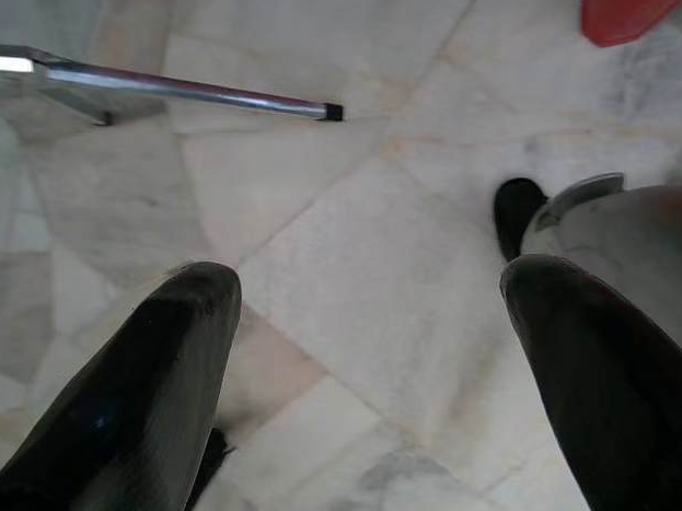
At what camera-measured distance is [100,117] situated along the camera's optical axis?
733 mm

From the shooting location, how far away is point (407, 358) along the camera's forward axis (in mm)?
661

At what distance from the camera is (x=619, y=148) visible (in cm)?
56.4

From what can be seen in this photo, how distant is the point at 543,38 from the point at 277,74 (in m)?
0.359

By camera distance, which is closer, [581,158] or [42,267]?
[581,158]

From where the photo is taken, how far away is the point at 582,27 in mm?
548

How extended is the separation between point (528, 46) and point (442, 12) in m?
0.119

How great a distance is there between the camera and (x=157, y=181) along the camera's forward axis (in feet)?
2.384

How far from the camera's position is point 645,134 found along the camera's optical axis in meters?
0.555

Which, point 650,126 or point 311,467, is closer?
point 650,126

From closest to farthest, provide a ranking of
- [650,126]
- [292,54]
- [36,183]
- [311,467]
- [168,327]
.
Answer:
[168,327] < [650,126] < [292,54] < [311,467] < [36,183]

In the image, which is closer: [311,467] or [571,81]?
[571,81]

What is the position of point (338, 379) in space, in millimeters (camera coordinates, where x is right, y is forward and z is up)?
(-3, 694, -193)

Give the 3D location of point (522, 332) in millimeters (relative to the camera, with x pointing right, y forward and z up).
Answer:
(39, 94, -16)

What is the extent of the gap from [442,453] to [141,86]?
2.057 feet

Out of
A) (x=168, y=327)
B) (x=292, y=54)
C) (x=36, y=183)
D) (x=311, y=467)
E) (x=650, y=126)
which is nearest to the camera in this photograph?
(x=168, y=327)

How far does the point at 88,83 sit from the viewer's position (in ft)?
1.358

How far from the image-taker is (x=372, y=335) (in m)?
0.669

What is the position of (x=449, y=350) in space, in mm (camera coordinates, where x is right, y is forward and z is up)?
(158, 644, -139)

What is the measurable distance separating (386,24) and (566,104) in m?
0.259

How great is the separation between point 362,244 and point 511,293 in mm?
555

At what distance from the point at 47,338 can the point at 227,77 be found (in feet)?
2.036

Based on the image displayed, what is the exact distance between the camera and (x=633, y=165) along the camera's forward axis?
564 mm
